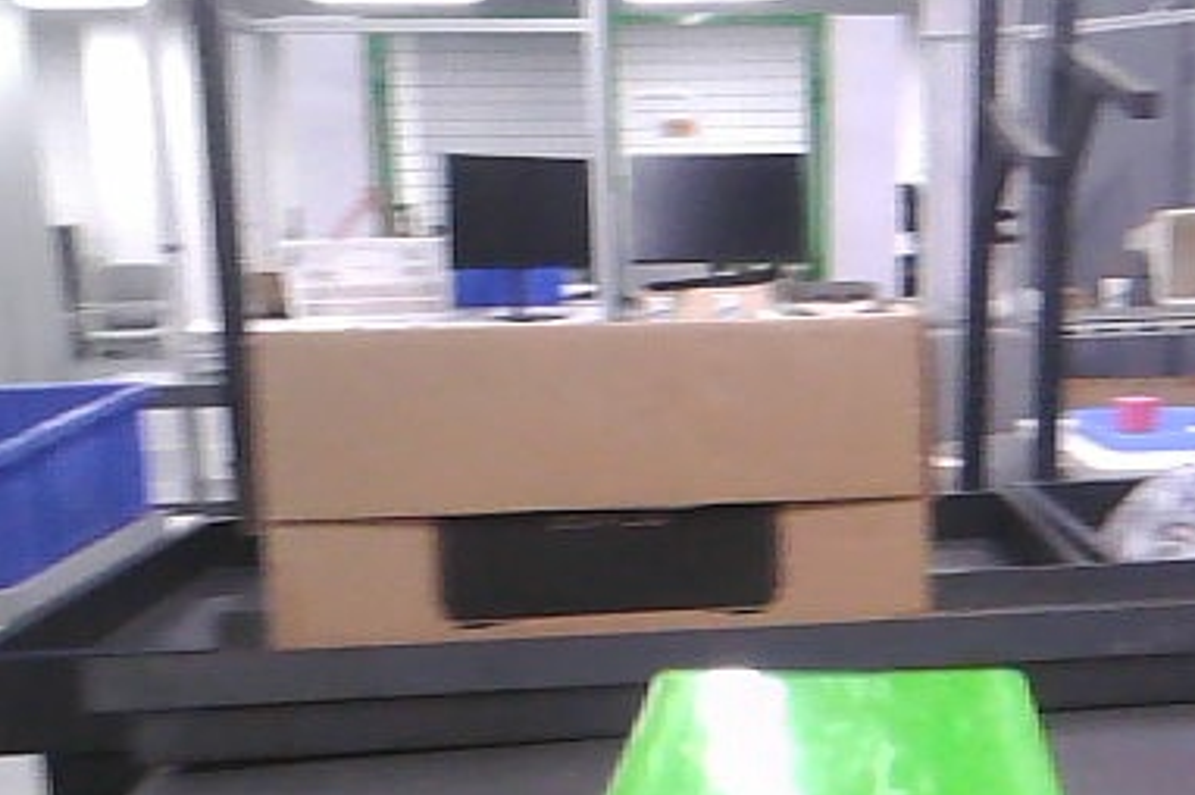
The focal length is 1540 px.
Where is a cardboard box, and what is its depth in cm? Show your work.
Pixel: (492, 480)
Edges: (261, 487), (924, 466)
Size in pixels = √((924 − 261)² + (487 − 466)²) = 663 px
Real size ≈ 44.4 cm
Depth = focal length × real size / size in pixels = 1540 × 44.4 / 663 = 103.1 cm
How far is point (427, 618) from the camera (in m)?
1.063
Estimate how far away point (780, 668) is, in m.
1.062
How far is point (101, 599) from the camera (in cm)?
158.3
